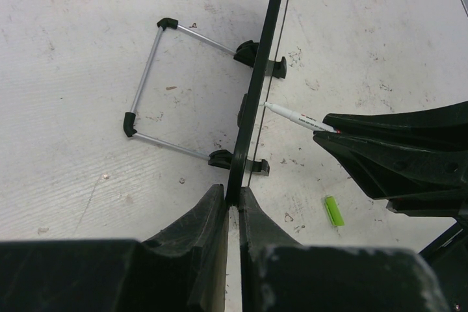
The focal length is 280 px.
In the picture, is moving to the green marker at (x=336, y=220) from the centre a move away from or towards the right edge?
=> towards
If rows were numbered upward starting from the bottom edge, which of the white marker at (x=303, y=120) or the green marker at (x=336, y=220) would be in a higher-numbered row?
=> the white marker
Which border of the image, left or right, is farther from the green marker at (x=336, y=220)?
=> left
